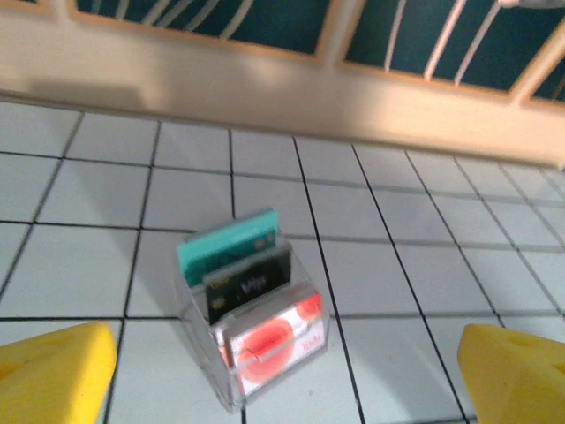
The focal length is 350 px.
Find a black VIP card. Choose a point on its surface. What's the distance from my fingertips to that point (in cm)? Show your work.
Where the fingertips would meet: pixel (286, 341), depth ≈ 9.4 cm
Black VIP card: pixel (234, 286), depth ≈ 28.5 cm
Ahead = object depth − fingertip depth = 28.5 − 9.4 = 19.1 cm
Right of the fingertips ≈ -3.9 cm
Down from the fingertips ≈ 2.5 cm
Total distance = √(ahead² + right² + down²) = √(19.1² + (-3.9)² + 2.5²) = 19.7 cm
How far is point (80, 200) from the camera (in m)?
0.371
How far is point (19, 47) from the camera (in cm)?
43.8
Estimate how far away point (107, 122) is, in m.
0.467
